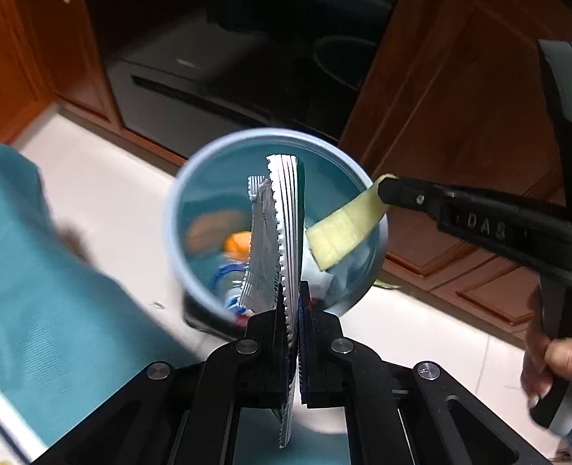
For this image, is the camera closer to point x=125, y=136 or not, when compared with the blue trash bin at x=189, y=181? Write 1 for yes and 0 for no.
0
What's the camera's distance to the dark oven at x=225, y=62 (m)? Roughly is fine.
approximately 0.37 m
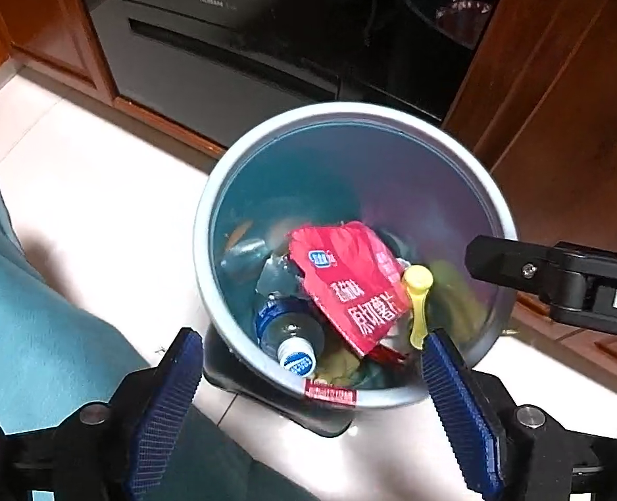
For this image, is the camera closer to the pale floor at x=111, y=177 or not, when compared with the plastic bottle at x=292, y=334? Write 1 for yes and 0 for no.
0
What's the camera's distance to the grey bin at x=354, y=256 (m)? Roughly is fine.
approximately 0.36 m
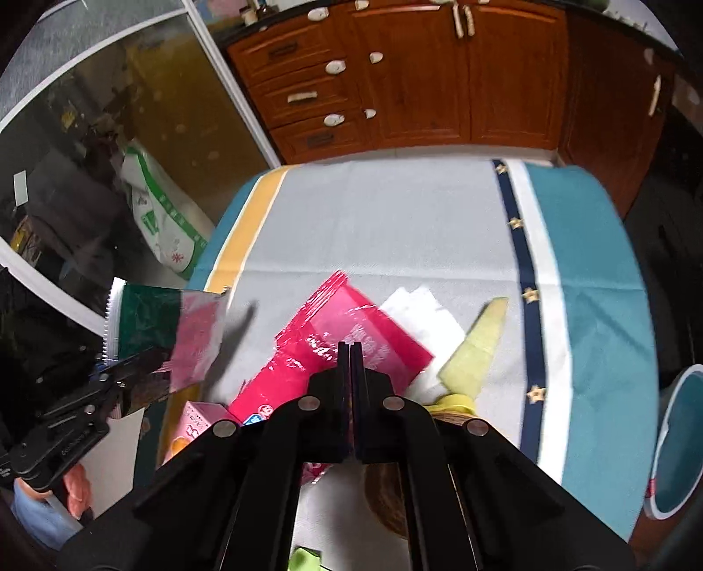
For this image, is the camera closer to point x=316, y=191 or not, when compared with the red chip bag at x=333, y=333? Write 1 for yes and 0 for no.
0
What's the camera's distance to point x=455, y=307 (m)? Roughly is fine.
approximately 0.22 m
